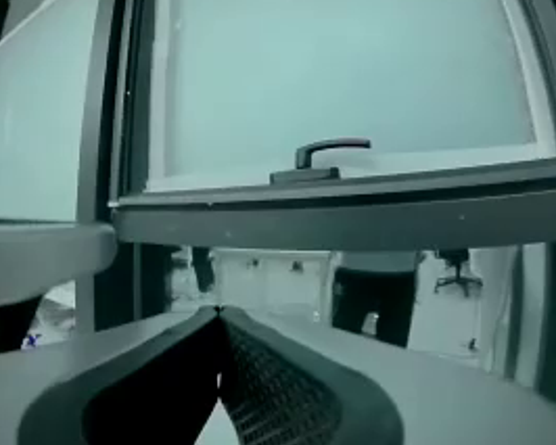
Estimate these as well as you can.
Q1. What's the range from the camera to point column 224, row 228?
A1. approx. 53.1 centimeters

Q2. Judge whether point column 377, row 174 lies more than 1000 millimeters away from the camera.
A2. nope

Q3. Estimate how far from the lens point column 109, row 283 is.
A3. approx. 63.1 centimeters

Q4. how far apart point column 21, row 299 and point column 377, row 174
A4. approx. 47.9 centimeters

